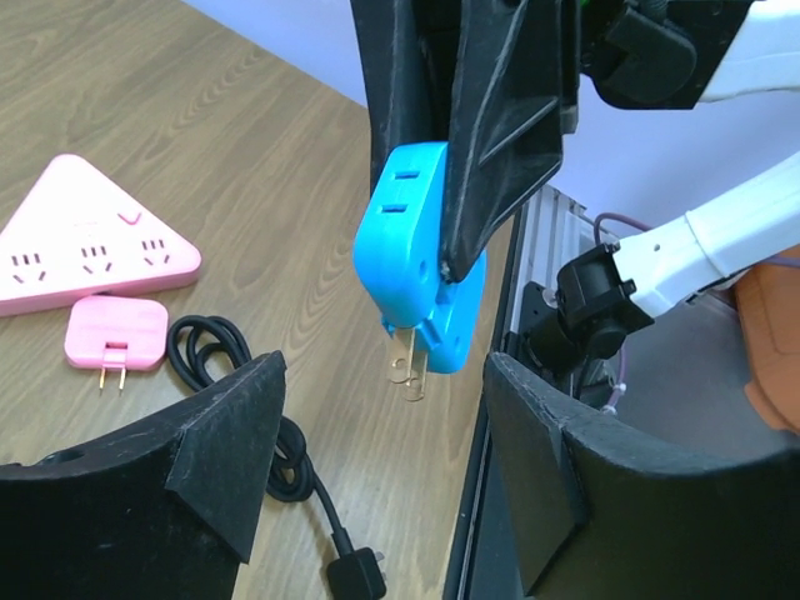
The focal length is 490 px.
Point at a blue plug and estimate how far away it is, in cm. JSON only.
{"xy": [395, 250], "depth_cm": 12.4}
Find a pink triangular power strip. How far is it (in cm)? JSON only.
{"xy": [79, 238], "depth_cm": 36.3}
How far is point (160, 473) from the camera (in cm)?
7.4
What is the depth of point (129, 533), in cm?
6.6
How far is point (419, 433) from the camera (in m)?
0.440
